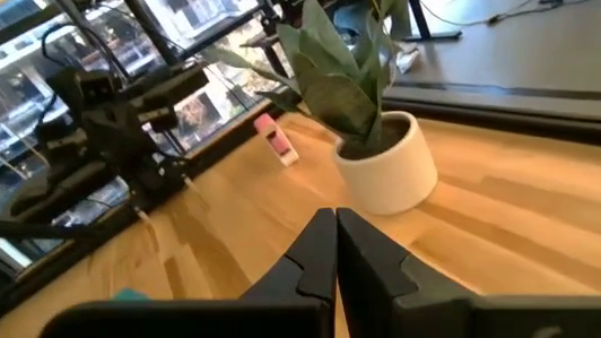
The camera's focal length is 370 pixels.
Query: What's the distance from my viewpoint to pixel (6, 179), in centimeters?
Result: 325.6 cm
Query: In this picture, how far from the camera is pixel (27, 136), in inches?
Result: 130.6 in
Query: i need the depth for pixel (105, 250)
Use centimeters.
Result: 69.6 cm
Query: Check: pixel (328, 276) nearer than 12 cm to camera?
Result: yes
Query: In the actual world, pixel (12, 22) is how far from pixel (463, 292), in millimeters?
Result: 4183 mm
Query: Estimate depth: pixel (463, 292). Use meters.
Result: 0.060 m
